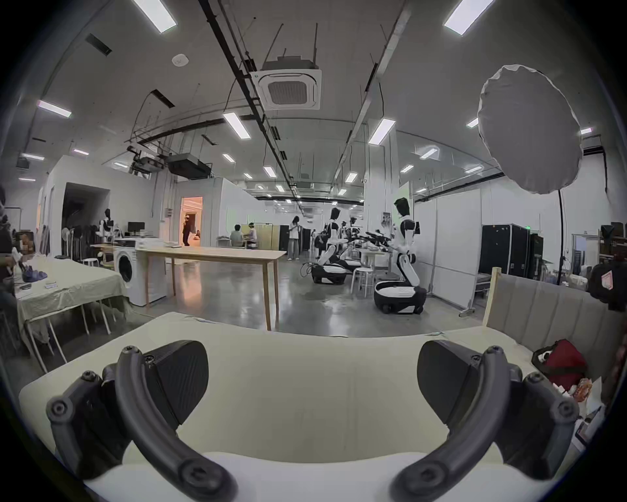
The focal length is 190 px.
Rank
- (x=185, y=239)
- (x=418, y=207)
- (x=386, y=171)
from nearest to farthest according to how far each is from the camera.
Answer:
(x=418, y=207) → (x=386, y=171) → (x=185, y=239)

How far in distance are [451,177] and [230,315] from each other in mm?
10395

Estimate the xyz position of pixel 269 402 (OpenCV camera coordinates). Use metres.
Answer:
(-0.129, 0.442, 0.417)

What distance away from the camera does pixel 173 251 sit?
1621mm

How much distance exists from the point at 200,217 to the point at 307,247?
4.864 m

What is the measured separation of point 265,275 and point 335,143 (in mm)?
7182

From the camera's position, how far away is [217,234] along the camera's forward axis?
6.272 m

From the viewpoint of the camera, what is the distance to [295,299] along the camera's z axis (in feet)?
9.194

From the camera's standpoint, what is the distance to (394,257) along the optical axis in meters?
2.410

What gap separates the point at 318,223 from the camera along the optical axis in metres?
8.484

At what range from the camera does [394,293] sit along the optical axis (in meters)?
2.202

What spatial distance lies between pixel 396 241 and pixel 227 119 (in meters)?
4.086

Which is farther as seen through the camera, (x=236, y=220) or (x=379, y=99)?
(x=236, y=220)

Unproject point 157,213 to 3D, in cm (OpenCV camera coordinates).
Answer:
(-605.1, -146.6, 546.0)

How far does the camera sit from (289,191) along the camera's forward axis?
849.8 centimetres

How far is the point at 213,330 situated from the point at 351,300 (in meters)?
2.354

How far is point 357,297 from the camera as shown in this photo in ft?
9.685

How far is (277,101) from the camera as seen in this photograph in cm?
249.1

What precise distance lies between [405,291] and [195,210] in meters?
7.666

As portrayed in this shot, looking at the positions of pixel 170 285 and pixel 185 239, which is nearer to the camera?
pixel 170 285

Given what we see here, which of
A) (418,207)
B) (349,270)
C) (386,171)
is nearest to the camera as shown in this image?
(418,207)

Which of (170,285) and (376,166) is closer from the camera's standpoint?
(170,285)

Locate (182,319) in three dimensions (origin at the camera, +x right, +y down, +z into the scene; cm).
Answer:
(-74.3, 38.2, 83.6)
